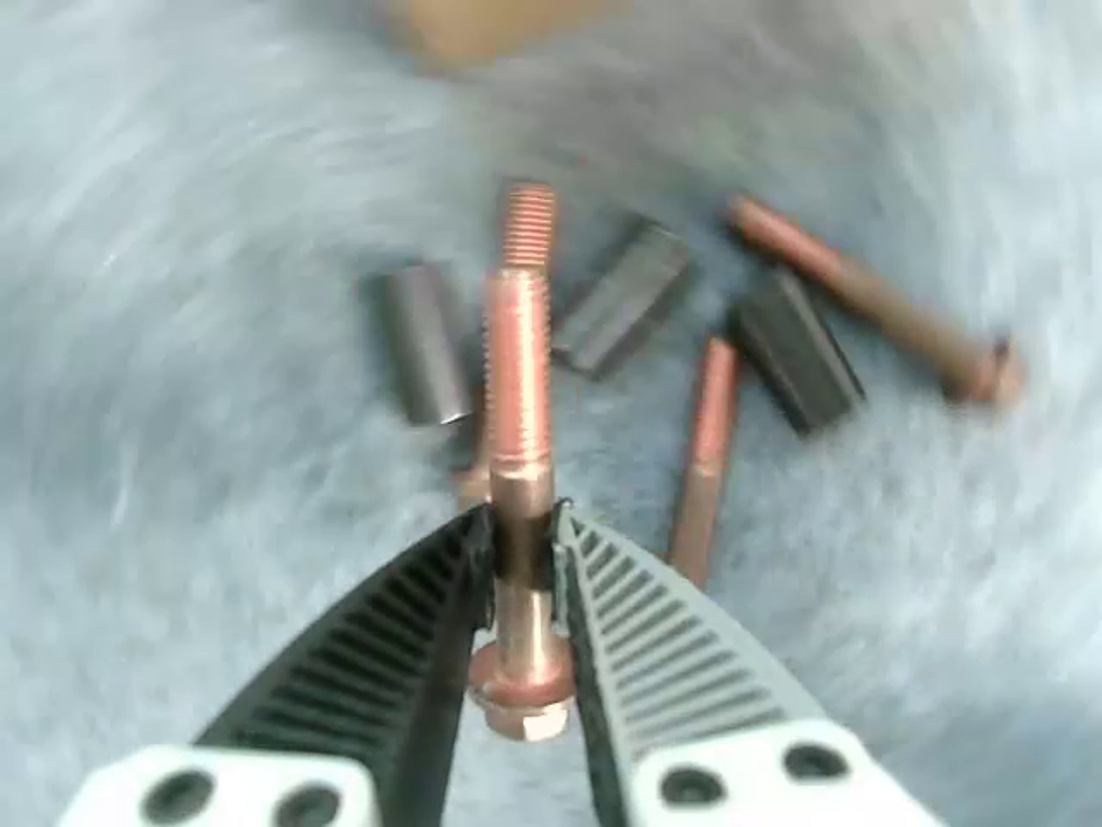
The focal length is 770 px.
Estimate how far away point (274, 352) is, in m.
0.180
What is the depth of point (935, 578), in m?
0.191
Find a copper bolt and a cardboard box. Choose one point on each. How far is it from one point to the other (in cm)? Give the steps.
Copper bolt: pixel (977, 374), depth ≈ 17.1 cm
Cardboard box: pixel (457, 33), depth ≈ 14.4 cm
Gap across the image ≈ 12.7 cm
Depth gap = 17.1 - 14.4 = 2.7 cm
Straight-line distance = sqrt(gap across the image^2 + depth gap^2) = sqrt(12.7^2 + 2.7^2) = 13.0 cm
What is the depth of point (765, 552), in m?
0.189
